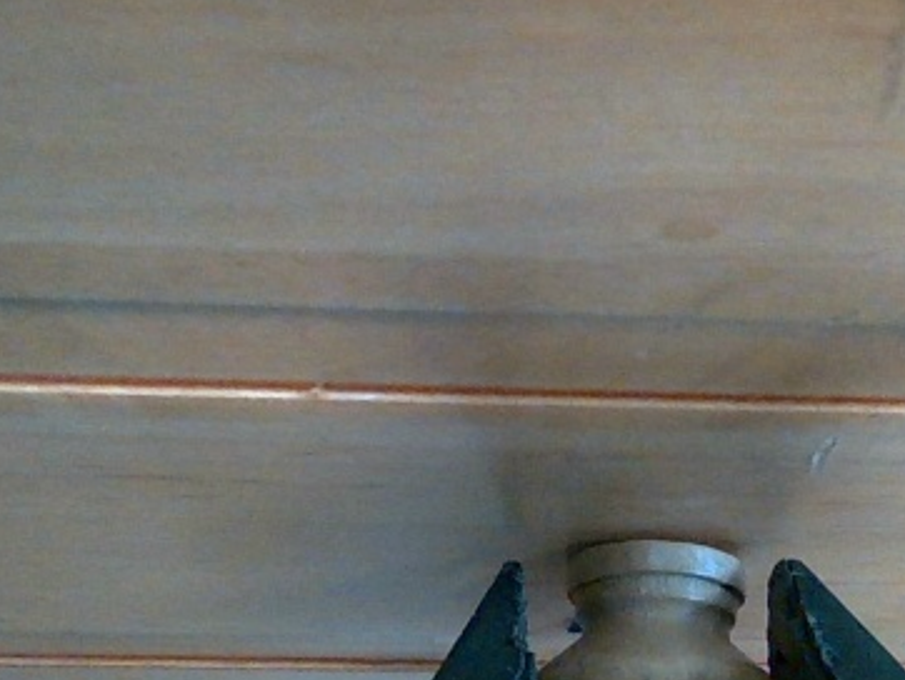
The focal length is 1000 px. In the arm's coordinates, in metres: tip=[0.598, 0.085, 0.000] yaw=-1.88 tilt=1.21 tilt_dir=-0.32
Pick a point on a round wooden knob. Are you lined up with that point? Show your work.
Round wooden knob: at (658, 678)
Where the gripper would land, going straight down: (625, 590)
Offset right in the image ≈ 0.002 m
Offset up in the image ≈ -0.012 m
Image right, in the arm's axes = (cos(yaw), sin(yaw)) = (cos(-1.88), sin(-1.88)) = (-0.304, -0.953)
Image up, in the arm's axes = (-sin(yaw), cos(yaw)) = (0.953, -0.304)
Move = offset right × image right + offset up × image up = 0.002 × (-0.304, -0.953) + (-0.012) × (0.953, -0.304) = (-0.012, 0.002) m
Goal = tip + move = (0.598, 0.085) + (-0.012, 0.002) = (0.586, 0.087) m
Distance to move = √((-0.012)² + 0.002²) = 0.012 m
Lined up (within 0.02 m)? 0.012 < 0.02, so yes
